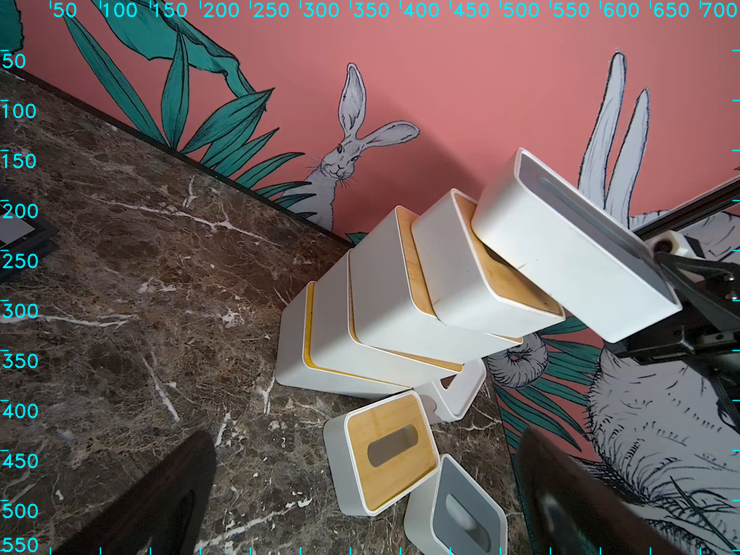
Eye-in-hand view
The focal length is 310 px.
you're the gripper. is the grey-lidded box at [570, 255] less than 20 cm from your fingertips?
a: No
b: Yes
a
